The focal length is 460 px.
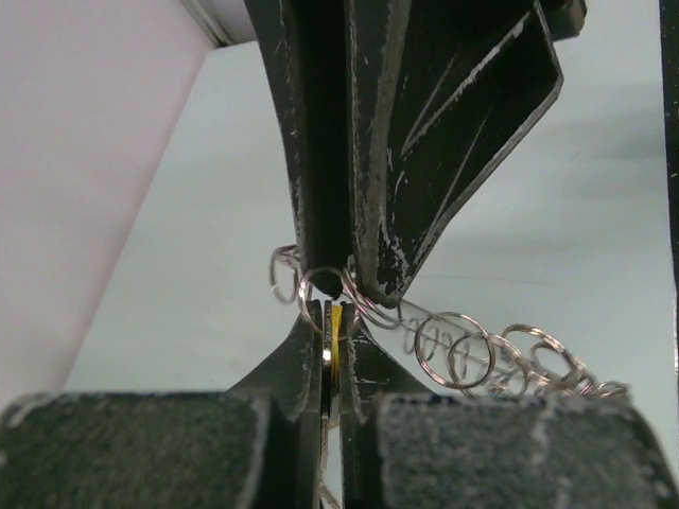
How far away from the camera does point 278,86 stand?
0.411 feet

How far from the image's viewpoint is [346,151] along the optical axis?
0.435 feet

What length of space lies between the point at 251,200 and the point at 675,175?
1.607 feet

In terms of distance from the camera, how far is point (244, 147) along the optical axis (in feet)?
2.269

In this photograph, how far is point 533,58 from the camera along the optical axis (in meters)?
0.122

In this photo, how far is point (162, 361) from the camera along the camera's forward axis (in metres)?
0.578

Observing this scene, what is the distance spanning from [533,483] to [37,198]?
0.705 meters

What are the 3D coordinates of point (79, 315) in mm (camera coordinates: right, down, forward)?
(-375, 88, 652)

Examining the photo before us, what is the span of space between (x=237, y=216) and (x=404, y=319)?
0.293 meters

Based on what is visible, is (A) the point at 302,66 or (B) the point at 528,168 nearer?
(A) the point at 302,66

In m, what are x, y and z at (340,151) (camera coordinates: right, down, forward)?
(0.000, -0.030, 0.132)

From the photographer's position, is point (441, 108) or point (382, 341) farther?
point (382, 341)

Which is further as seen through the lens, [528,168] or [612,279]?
[528,168]

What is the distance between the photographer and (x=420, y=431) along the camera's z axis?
33mm

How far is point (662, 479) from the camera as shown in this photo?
31 millimetres

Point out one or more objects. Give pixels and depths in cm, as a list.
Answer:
- thin yellow-and-metal key (334, 338): 10.9 cm

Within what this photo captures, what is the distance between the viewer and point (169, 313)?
60.9 centimetres

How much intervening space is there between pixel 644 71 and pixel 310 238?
52.9cm
